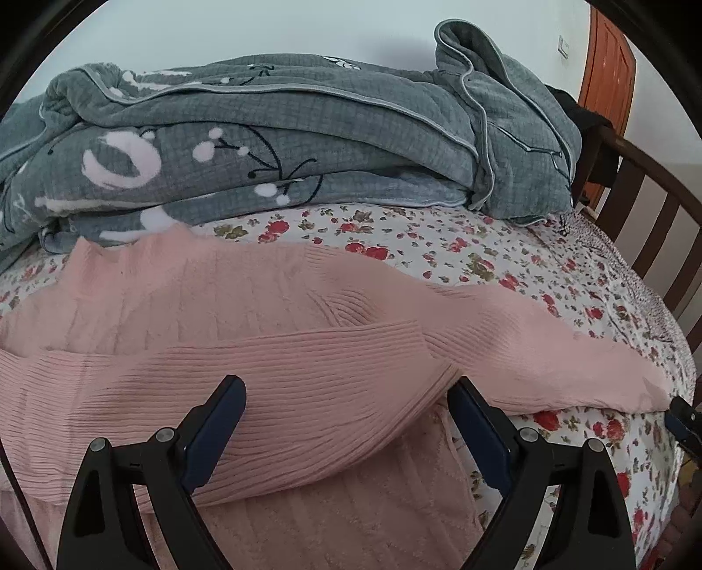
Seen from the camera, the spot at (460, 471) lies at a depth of 100 millimeters.
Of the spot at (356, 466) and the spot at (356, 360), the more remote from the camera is the spot at (356, 360).
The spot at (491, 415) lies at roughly 79 millimeters from the camera.
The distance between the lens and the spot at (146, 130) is 169 millimeters.
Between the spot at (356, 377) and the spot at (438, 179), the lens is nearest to the spot at (356, 377).
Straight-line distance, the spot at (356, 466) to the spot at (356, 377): 43 millimeters.
